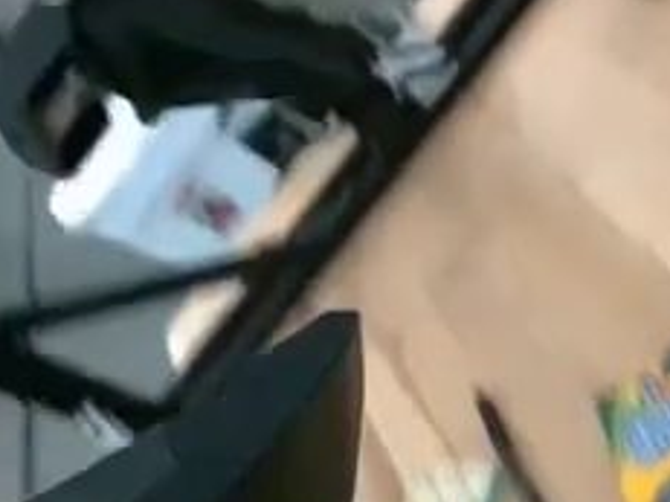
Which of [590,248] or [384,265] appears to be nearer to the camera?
[590,248]

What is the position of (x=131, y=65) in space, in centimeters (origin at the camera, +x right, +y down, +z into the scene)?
(-6.3, -5.9, 30.4)

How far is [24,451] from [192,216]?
1.450 metres

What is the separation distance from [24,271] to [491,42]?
392.9 cm

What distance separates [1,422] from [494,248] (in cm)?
342.6

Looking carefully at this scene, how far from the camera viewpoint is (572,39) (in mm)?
739

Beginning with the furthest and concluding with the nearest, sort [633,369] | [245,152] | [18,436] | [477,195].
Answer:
[18,436], [245,152], [477,195], [633,369]

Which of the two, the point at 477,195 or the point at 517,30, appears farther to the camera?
the point at 517,30

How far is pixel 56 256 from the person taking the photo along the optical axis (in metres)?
4.099

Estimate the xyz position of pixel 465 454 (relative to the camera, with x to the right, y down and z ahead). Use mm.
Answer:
(89, 135, 632)

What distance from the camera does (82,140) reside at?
0.317 metres

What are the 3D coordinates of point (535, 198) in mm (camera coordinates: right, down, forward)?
(152, -39, 693)

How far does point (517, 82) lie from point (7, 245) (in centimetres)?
443.7

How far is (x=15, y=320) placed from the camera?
0.823m

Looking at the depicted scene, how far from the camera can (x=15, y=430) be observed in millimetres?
3652

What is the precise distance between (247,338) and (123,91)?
1.977 feet

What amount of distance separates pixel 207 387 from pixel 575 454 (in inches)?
17.67

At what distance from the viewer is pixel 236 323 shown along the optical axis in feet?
3.034

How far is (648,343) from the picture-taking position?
55.0cm

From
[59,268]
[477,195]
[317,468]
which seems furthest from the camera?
[59,268]

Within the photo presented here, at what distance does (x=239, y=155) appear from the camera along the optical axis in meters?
2.559

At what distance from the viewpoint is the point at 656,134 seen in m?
0.618

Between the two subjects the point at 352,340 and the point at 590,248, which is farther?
the point at 590,248
